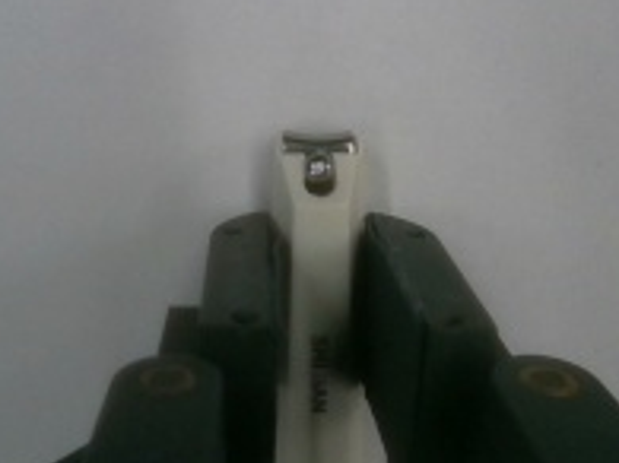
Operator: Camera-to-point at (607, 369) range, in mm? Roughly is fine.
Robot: approximately 114 mm
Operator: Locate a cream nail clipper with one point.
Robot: (319, 350)
